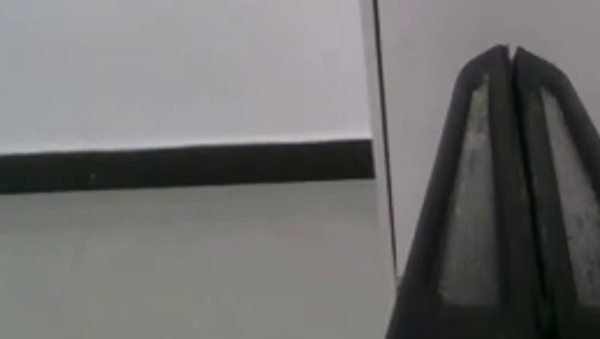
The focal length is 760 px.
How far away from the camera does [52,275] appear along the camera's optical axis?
38.35 inches

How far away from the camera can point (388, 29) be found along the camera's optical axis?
507 millimetres

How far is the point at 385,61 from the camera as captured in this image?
20.72 inches

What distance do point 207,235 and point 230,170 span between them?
8.6 centimetres

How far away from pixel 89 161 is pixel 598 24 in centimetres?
68.6

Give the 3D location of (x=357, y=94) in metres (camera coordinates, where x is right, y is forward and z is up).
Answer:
(0.070, 0.904, 0.090)

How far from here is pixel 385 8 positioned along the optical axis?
49.5 cm

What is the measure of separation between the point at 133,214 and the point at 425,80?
56.6 centimetres

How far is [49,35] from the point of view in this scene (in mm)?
882

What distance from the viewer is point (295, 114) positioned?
938 millimetres

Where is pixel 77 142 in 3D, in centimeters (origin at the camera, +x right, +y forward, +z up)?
(-26.3, 99.5, 3.5)

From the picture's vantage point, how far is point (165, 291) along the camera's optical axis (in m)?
0.935

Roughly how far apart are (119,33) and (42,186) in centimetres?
26.7

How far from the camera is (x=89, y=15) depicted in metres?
0.856

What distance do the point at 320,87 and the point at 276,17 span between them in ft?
0.354

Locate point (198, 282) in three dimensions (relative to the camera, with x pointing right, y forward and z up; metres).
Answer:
(-0.112, 0.937, -0.129)

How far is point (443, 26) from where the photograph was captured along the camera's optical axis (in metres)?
0.508

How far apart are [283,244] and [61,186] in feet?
0.977
